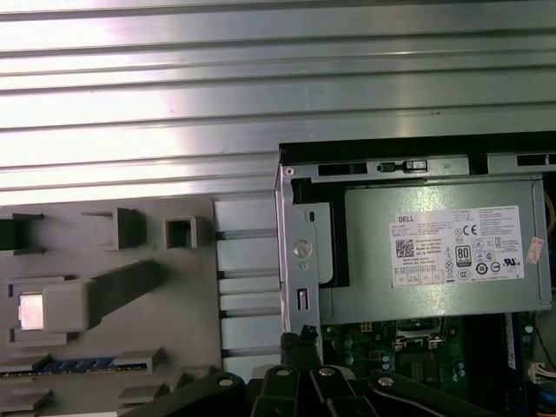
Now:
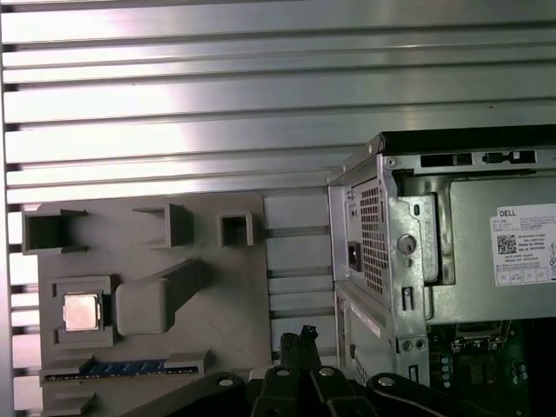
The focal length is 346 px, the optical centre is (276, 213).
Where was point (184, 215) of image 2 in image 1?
[136, 218]
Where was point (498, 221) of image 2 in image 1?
[396, 226]
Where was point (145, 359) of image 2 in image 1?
[99, 356]
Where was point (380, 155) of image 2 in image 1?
[280, 165]
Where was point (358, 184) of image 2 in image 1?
hidden
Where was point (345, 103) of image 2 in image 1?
[294, 110]
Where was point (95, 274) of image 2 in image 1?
[50, 275]
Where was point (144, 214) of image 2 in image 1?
[98, 217]
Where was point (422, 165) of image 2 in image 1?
[320, 174]
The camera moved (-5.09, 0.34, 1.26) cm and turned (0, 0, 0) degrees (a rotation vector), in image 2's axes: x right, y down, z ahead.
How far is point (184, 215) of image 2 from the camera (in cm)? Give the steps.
In image 1: (136, 218)
Lens distortion: small
Without the rotation = (136, 218) rotated by (0, 0, 0) degrees = (136, 218)
Shift in x = 136 - 184 = -48 px
Pixels from centre = 136 - 276 = -140 px
Depth = (focal length * move right - pixels from centre * move ahead) / shift = (346 * (-5.09) - (-140) * 1.26) / (-48) = (-1761.14 - (-176.4)) / (-48) = -1584.74 / (-48) = 33.0 cm
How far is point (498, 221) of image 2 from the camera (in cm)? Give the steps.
In image 1: (396, 226)
Lens distortion: small
Without the rotation = (396, 226) rotated by (0, 0, 0) degrees = (396, 226)
Shift in x = 396 - 498 = -102 px
Pixels from centre = 396 - 276 = 120 px
Depth = (focal length * move right - pixels from centre * move ahead) / shift = (346 * (-5.09) - 120 * 1.26) / (-102) = (-1761.14 - 151.2) / (-102) = -1912.34 / (-102) = 18.7 cm
